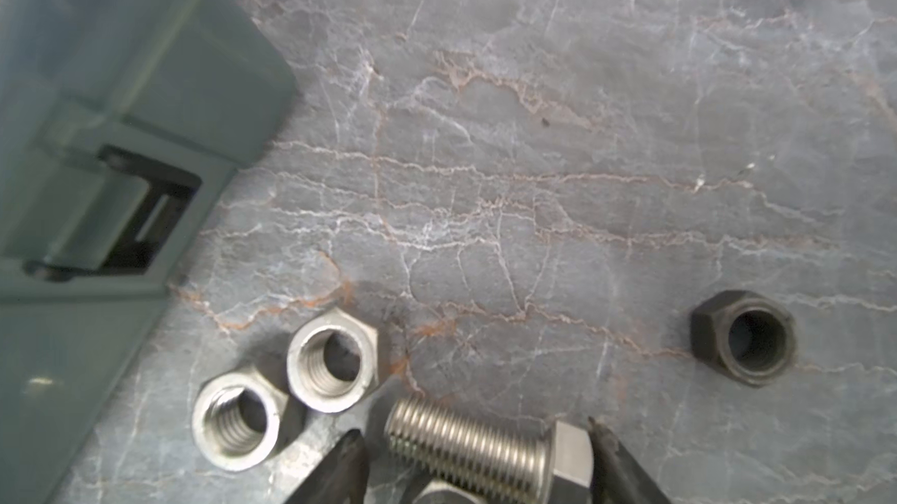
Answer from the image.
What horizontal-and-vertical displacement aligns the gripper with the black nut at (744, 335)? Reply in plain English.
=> 0.076 m to the right and 0.024 m up, then it's aligned.
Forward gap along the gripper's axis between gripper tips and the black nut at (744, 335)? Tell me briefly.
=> About 0.015 m along the axis.
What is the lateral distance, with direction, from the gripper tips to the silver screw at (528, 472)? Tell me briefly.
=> 0.014 m to the right, roughly.
